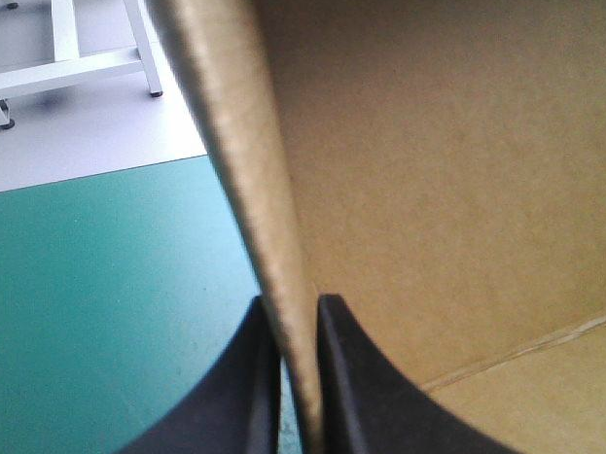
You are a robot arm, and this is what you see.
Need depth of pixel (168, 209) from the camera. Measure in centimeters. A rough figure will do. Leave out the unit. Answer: 50
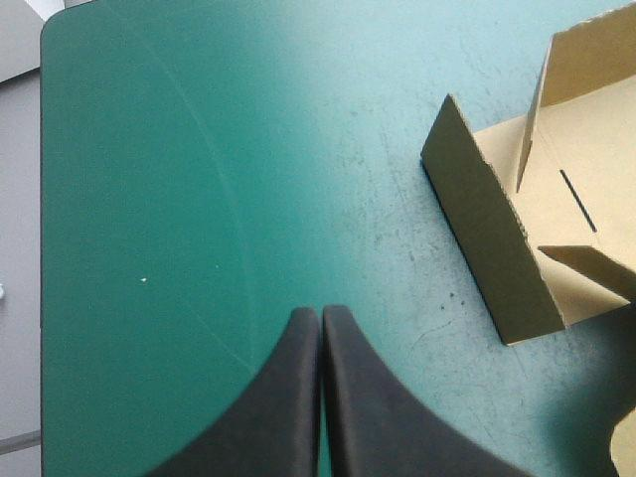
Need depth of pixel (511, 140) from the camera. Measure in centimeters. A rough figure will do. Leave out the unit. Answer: 44
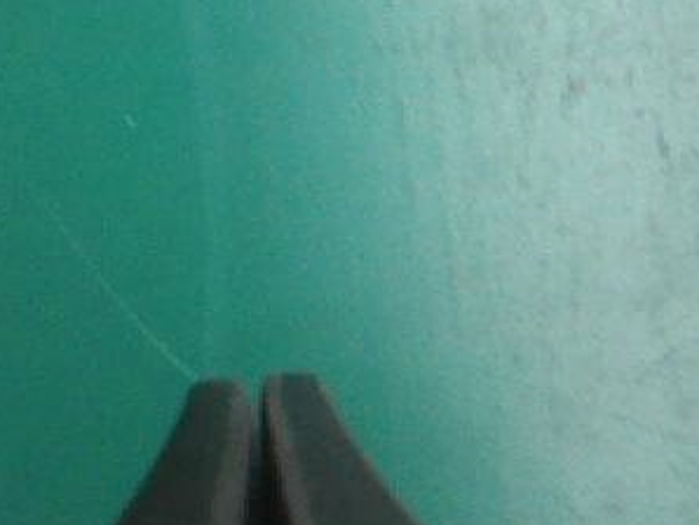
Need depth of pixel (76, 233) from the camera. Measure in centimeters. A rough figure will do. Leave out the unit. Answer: 39
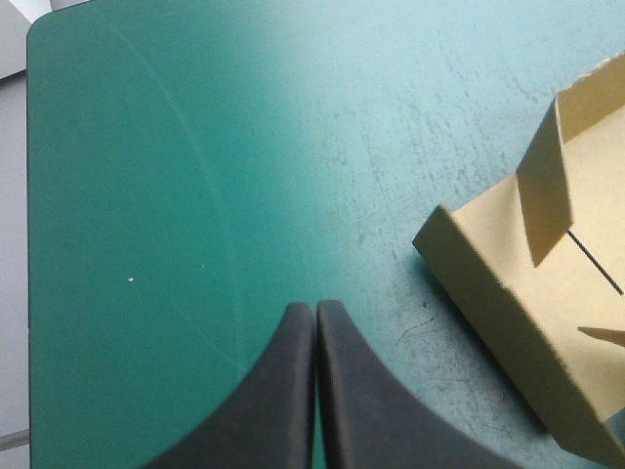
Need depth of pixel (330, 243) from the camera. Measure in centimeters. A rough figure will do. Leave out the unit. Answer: 43
